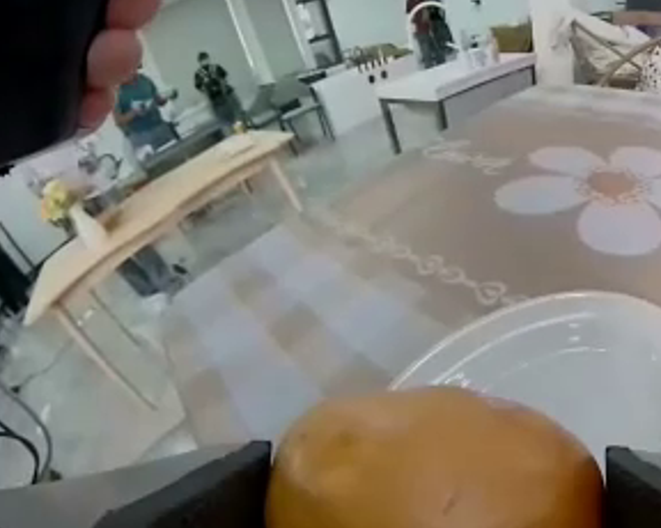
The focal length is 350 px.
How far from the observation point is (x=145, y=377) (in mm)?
1768

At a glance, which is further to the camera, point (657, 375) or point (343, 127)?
point (343, 127)

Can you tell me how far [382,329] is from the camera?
19.8cm

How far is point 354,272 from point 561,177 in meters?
0.194

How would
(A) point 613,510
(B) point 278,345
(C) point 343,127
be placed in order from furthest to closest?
1. (C) point 343,127
2. (B) point 278,345
3. (A) point 613,510

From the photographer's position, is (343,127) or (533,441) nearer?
(533,441)

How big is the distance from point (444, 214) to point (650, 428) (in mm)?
208

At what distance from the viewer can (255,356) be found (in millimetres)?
218

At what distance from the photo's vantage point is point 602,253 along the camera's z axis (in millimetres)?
172

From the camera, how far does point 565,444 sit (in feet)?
0.189

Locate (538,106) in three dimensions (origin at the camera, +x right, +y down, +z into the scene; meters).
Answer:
(0.267, -0.219, 0.388)

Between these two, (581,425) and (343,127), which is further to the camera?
(343,127)

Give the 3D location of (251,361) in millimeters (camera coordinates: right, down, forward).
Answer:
(-51, 60, 216)

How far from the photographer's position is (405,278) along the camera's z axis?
0.225 metres

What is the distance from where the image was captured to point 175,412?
151.3 cm

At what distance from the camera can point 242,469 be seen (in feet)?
0.236

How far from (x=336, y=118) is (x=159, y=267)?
2756 mm

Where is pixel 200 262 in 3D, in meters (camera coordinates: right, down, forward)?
(-0.982, -0.013, 2.655)

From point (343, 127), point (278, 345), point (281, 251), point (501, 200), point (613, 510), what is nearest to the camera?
point (613, 510)

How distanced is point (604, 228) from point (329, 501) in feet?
0.772

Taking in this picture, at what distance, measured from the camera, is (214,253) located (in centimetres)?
269.5

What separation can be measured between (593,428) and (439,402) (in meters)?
0.100

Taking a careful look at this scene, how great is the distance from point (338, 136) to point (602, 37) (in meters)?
3.356
